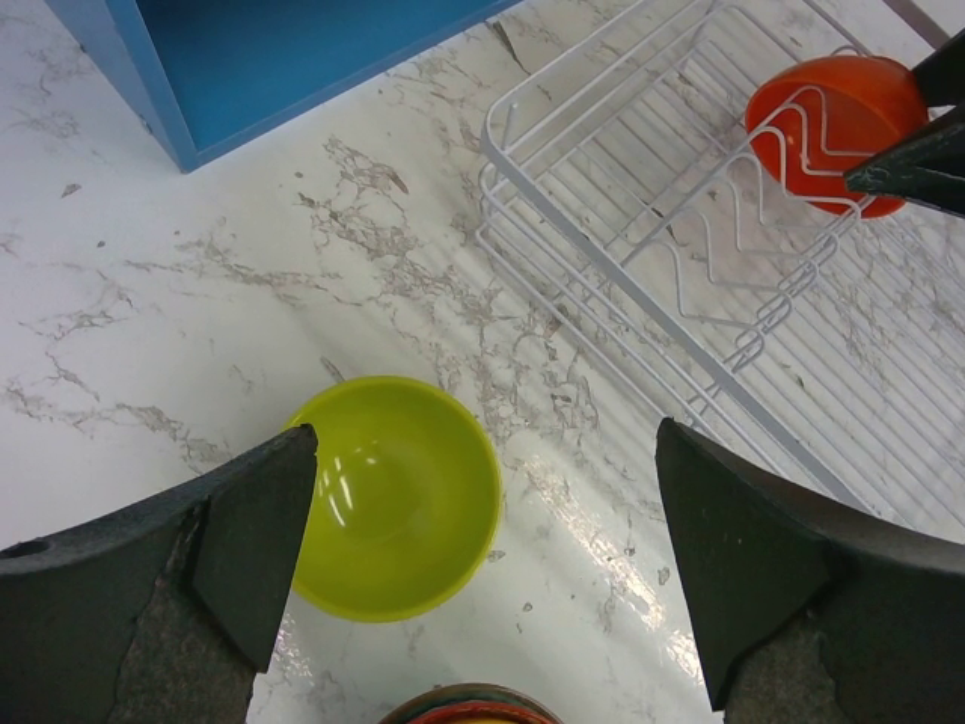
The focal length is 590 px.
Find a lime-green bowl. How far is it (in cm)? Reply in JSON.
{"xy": [394, 500], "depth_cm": 31.7}
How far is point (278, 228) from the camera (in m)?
0.355
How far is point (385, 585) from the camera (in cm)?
28.1
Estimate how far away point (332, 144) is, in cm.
37.9
